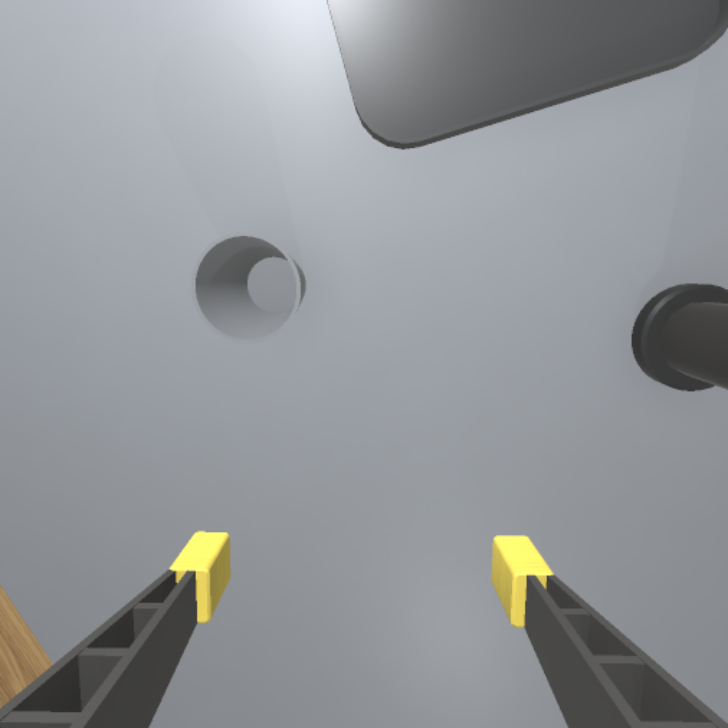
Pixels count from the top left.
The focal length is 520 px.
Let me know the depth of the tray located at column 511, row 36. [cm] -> Approximately 41.3 cm
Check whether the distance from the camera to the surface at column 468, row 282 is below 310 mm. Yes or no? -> No
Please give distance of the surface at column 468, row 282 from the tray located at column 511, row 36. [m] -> Approximately 0.194 m
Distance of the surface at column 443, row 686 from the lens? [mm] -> Approximately 522 mm
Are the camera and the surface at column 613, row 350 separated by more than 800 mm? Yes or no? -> No
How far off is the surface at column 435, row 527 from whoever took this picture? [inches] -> Approximately 19.4 in
